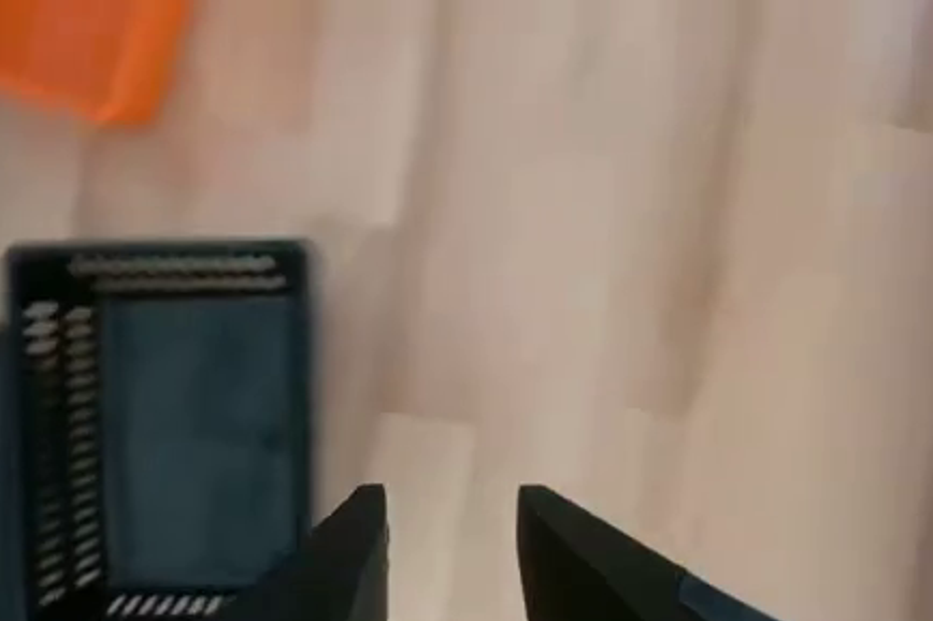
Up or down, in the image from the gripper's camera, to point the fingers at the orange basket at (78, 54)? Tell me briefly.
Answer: Direction: up.
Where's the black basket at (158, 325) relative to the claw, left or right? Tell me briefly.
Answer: That's left.
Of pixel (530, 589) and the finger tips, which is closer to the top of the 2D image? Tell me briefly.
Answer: The finger tips are nearer the top of the 2D image than pixel (530, 589).
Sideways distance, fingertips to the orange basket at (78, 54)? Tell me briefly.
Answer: Roughly 145 mm left for the orange basket at (78, 54).
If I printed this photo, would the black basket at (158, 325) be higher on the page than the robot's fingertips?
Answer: Yes.
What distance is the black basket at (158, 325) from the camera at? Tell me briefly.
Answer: Maybe 301 mm.
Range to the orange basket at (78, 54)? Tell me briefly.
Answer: 295 mm from the camera.
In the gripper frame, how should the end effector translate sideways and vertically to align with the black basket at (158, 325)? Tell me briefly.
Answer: Move 113 mm left and 24 mm down.
